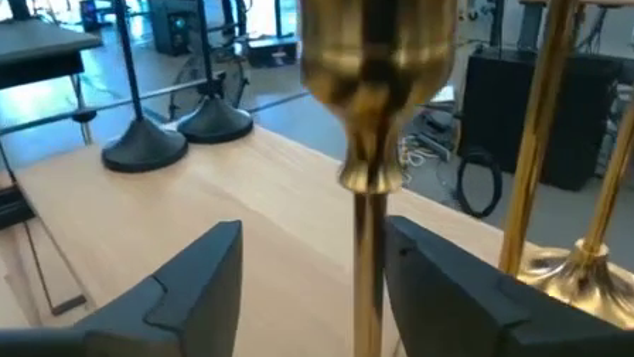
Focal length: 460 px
For this photo, is the surface at (61, 224) or the surface at (183, 306) closer to the camera? Answer in a sentence. Out of the surface at (61, 224) and the surface at (183, 306), closest to the camera is the surface at (183, 306).
Tell me which of the surface at (94, 173) and the surface at (208, 217) is more distant from the lens. Answer in a sentence. Seen from the camera, of the surface at (94, 173) and the surface at (208, 217) the further one is the surface at (94, 173).
Out of the surface at (585, 194) and the surface at (43, 262), which one is the farther away? Answer in a sentence. Comparing the surface at (585, 194) with the surface at (43, 262), the object at greater depth is the surface at (585, 194).
Between the surface at (585, 194) and the surface at (94, 173), what's the distance? (Unit: mm) Answer in a sentence. The direct distance between the surface at (585, 194) and the surface at (94, 173) works out to 2295 millimeters.
Tell me the distance between the camera and the surface at (568, 174). (Unit: mm) Answer in a sentence. The surface at (568, 174) has a depth from the camera of 2223 millimeters.
In the actual world, the surface at (208, 217) is how far from the surface at (568, 174)? (Unit: mm) Answer in a sentence. distance from the surface at (208, 217) to the surface at (568, 174) is roughly 2295 millimeters
Estimate the distance that separates the surface at (61, 224) and the surface at (183, 306). (Unit: mm) Answer in a sentence. The surface at (61, 224) and the surface at (183, 306) are 253 millimeters apart.
